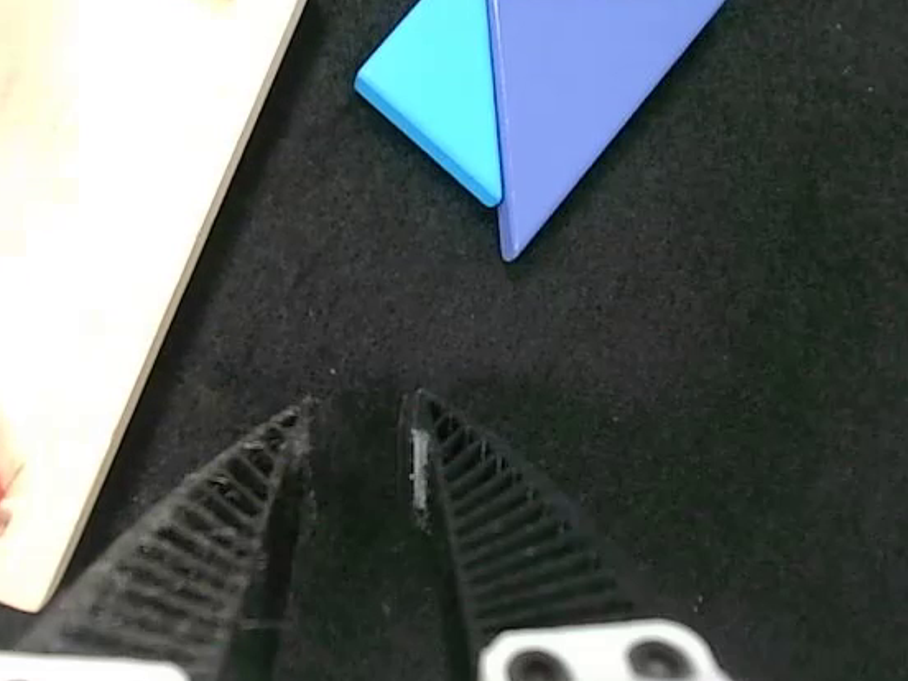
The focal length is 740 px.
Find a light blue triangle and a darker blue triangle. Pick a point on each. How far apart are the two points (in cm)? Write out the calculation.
Light blue triangle: at (436, 79), depth ≈ 13.8 cm
Darker blue triangle: at (592, 64), depth ≈ 14.2 cm
Gap in the image plane ≈ 3.0 cm
Depth gap = 14.2 − 13.8 = 0.4 cm
Distance = √(gap in the image plane² + depth gap²) = √(3.0² + 0.4²) = 3.0 cm
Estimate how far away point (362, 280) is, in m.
0.144
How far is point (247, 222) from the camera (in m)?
0.141
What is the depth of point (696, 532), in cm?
15.2
